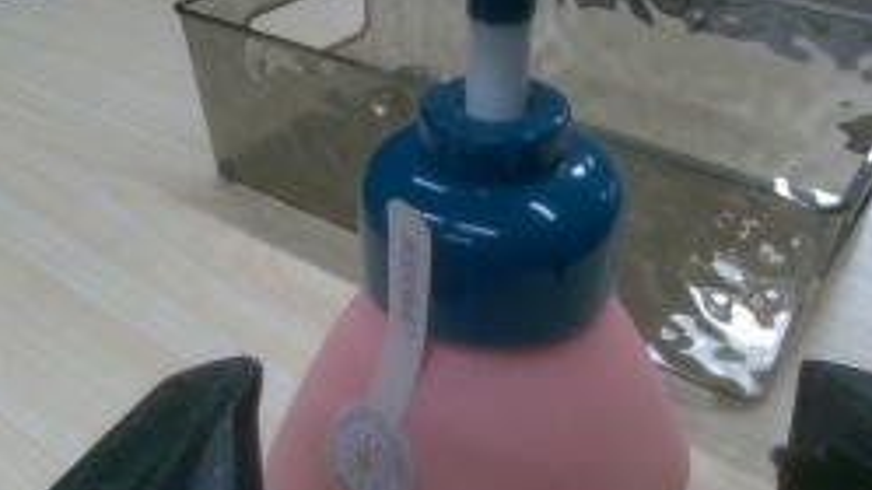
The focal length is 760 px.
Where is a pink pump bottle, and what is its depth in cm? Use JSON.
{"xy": [481, 453], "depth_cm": 11.1}
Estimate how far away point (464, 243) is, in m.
0.097
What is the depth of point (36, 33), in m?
0.479
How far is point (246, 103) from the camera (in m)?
0.307
